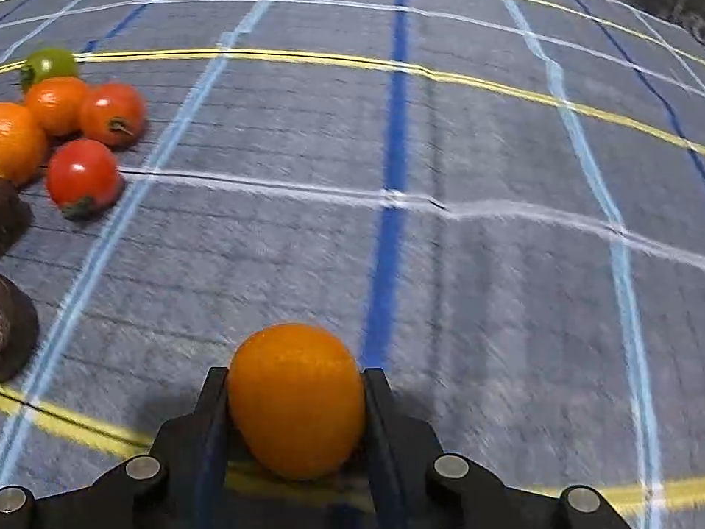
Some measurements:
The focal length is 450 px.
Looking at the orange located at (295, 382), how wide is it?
0.031 m
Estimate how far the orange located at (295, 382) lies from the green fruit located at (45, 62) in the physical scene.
0.226 m
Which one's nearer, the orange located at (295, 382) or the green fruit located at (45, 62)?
The orange
